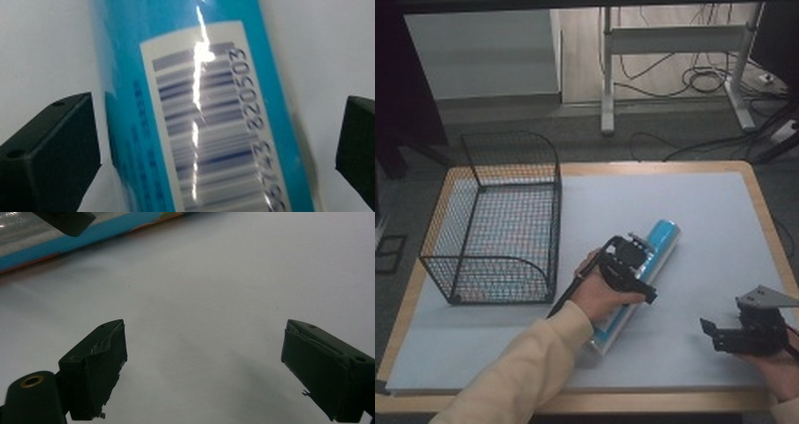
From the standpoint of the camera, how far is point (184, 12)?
0.264 feet

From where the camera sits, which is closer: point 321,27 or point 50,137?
point 50,137

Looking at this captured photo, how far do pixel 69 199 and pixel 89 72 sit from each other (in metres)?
0.063

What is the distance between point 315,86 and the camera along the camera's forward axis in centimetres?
13.3

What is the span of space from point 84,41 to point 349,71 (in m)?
0.111

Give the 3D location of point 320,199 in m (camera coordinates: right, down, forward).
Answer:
(0.052, 0.036, 0.124)

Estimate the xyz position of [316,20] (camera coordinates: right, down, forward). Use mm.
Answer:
(56, -37, 140)

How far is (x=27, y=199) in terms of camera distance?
0.070 metres

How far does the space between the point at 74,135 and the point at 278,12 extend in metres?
0.099

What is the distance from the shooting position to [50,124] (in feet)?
0.268

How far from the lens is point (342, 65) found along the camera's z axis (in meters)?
0.135

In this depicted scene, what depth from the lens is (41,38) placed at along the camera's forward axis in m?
0.138

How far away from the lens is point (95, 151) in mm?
100

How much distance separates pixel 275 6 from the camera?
14.1 centimetres

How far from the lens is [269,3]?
141mm

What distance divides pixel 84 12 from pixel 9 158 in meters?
0.088

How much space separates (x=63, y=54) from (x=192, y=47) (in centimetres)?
7.8

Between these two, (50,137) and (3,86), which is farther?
(3,86)

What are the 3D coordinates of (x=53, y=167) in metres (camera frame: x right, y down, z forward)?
(-0.031, 0.015, 0.077)

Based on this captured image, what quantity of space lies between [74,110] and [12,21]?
75 millimetres
